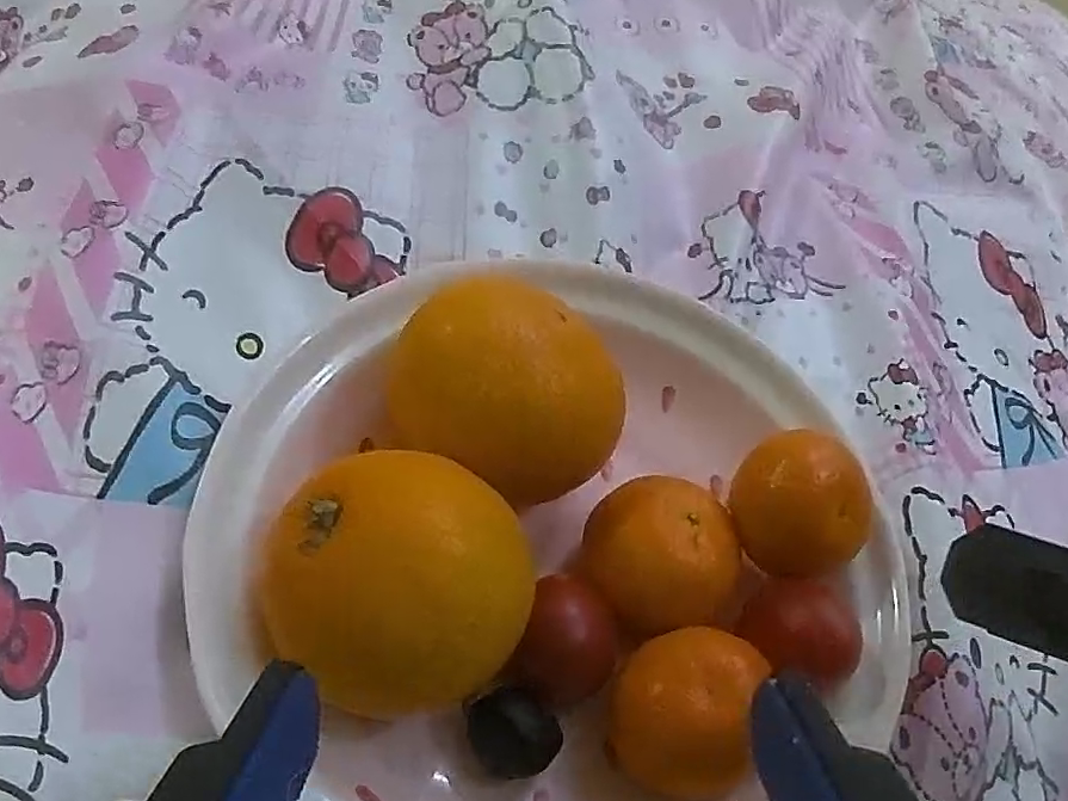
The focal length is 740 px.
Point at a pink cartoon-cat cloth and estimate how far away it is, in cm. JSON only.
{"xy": [648, 80], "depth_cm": 32.4}
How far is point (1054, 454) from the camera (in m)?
0.261
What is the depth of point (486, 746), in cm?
17.1
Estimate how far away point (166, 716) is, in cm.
15.6
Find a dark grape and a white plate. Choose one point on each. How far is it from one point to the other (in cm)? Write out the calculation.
Dark grape: pixel (517, 731), depth ≈ 16.9 cm
White plate: pixel (687, 388), depth ≈ 23.6 cm
Gap in the image plane ≈ 10.6 cm
Depth gap = 23.6 - 16.9 = 6.7 cm
Distance = sqrt(gap in the image plane^2 + depth gap^2) = sqrt(10.6^2 + 6.7^2) = 12.5 cm
